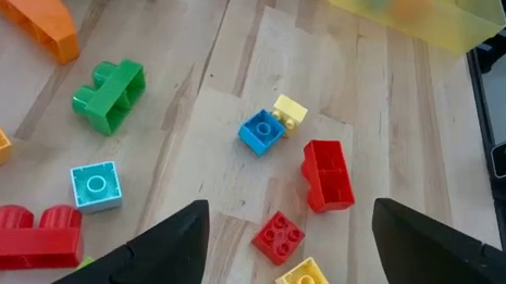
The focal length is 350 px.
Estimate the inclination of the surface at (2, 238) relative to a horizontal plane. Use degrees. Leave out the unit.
5
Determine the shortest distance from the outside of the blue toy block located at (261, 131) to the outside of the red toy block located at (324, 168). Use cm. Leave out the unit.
2.6
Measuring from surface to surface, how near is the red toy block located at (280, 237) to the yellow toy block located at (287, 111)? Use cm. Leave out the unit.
8.5
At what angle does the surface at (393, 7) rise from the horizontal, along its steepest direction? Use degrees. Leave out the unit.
89
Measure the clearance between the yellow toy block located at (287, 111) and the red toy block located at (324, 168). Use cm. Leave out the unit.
2.2
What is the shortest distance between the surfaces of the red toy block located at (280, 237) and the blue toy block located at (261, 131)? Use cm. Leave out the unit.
5.8
